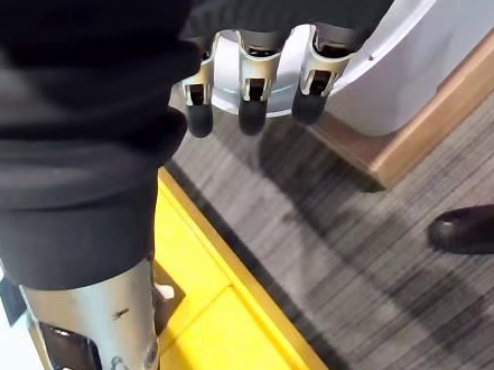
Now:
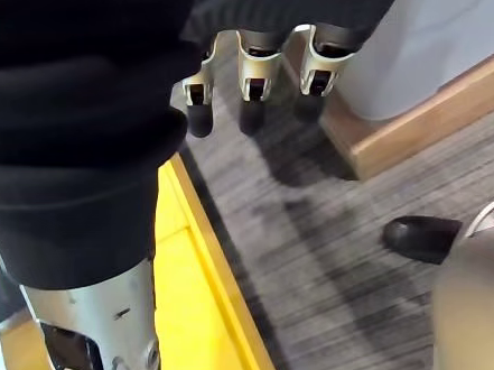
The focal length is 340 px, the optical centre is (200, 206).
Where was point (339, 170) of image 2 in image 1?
[362, 185]
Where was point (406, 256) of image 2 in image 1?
[460, 253]
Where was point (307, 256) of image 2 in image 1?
[357, 279]
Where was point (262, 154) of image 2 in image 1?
[280, 189]
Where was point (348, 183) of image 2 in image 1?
[376, 195]
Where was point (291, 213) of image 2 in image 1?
[327, 239]
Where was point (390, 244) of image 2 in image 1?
[440, 245]
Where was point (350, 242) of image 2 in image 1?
[396, 254]
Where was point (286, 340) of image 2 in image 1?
out of view
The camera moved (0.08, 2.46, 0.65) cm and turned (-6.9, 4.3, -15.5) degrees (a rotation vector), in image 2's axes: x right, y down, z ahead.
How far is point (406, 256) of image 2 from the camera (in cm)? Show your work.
Match in image 1: (460, 253)
Lens distortion: small
With the camera's turn undone = (460, 253) rotated by (6.9, -4.3, 15.5) degrees = (403, 271)
Shift in y = 271 - 256 = 15 px
Pixels from centre = 271 - 206 = 65 px
Depth = (focal length * move down - pixels from centre * move ahead) / shift = (340 * 2.46 - 65 * 0.65) / 15 = (836.4 - 42.25) / 15 = 794.15 / 15 = 52.9 cm
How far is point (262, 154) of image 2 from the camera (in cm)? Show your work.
Match in image 1: (280, 189)
Lens distortion: small
With the camera's turn undone = (280, 189) rotated by (6.9, -4.3, 15.5) degrees = (261, 167)
Shift in y = 167 - 154 = 13 px
Pixels from centre = 167 - 206 = -39 px
Depth = (focal length * move down - pixels from centre * move ahead) / shift = (340 * 2.46 - (-39) * 0.65) / 13 = (836.4 - (-25.35)) / 13 = 861.75 / 13 = 66.3 cm
